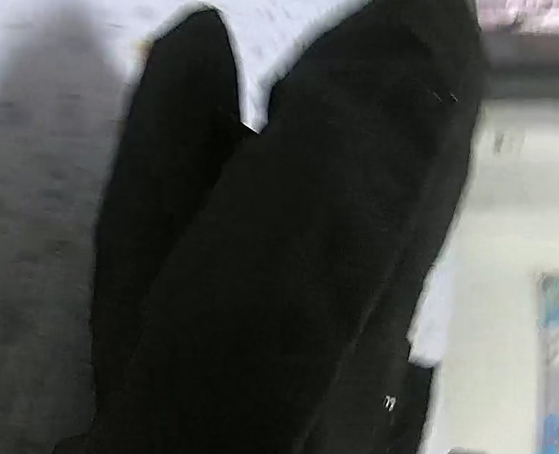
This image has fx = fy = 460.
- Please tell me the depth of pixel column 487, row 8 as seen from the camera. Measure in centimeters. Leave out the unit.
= 107.3
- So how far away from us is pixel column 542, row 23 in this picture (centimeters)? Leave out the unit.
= 108.5
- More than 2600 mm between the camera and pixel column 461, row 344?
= No.
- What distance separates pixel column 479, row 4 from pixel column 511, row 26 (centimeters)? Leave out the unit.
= 13.2
